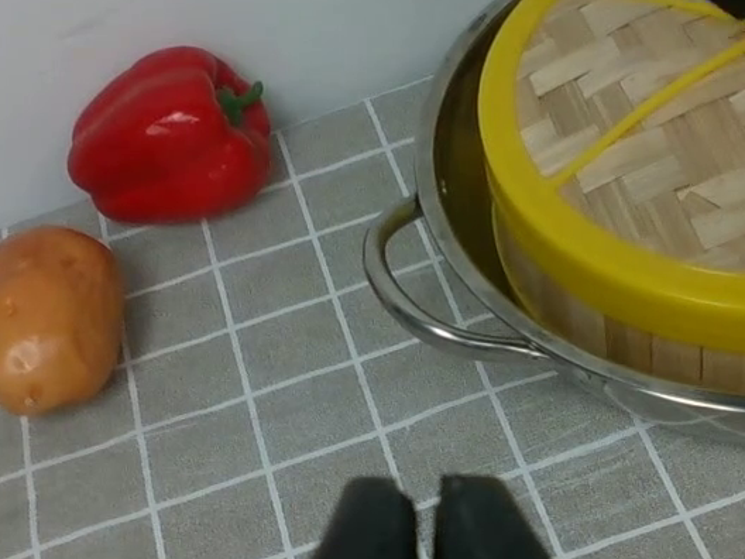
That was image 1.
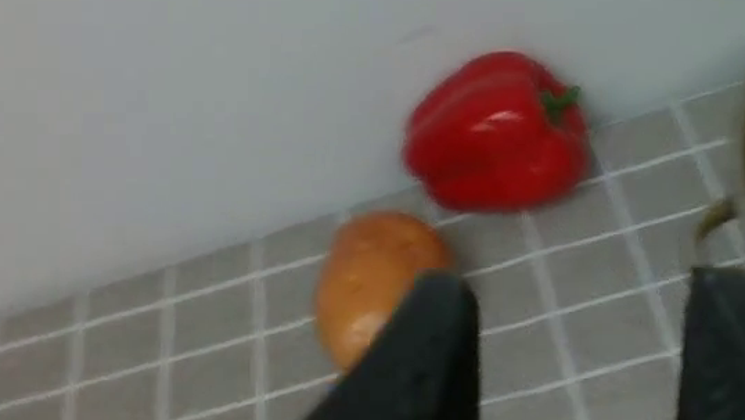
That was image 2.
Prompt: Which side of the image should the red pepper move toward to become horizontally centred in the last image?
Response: left

